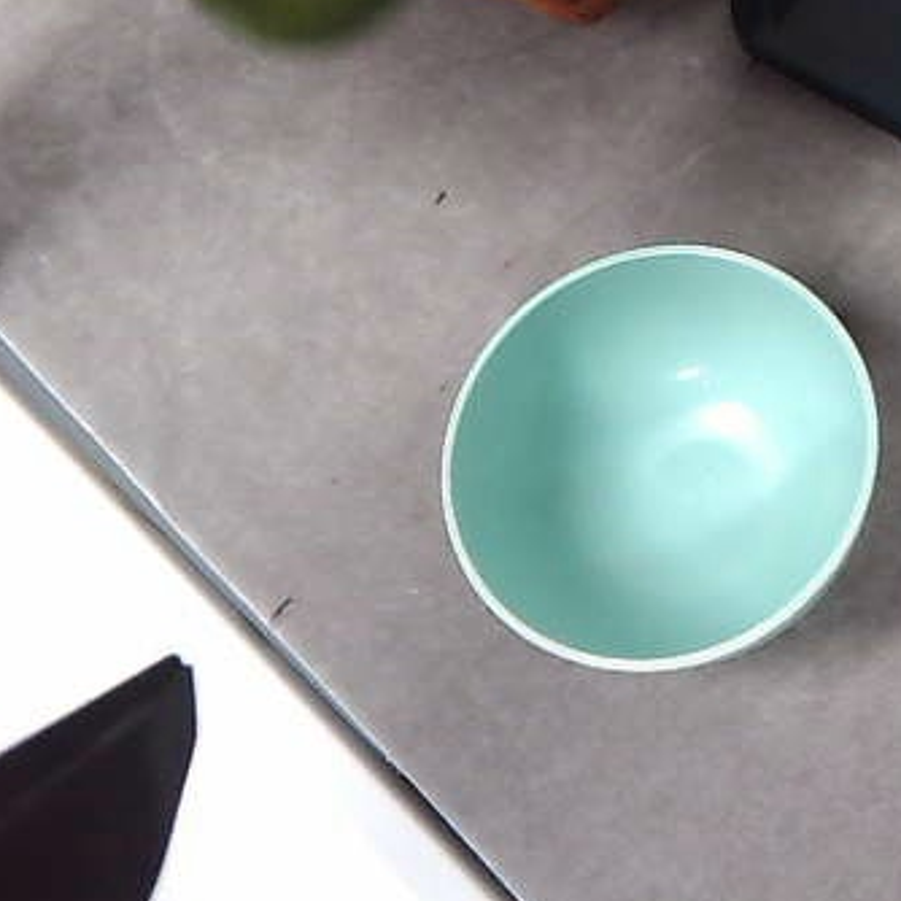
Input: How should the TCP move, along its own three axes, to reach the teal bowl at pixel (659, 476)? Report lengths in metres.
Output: 0.027 metres to the right; 0.084 metres down; 0.233 metres forward
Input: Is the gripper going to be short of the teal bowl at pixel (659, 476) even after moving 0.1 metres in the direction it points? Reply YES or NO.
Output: YES
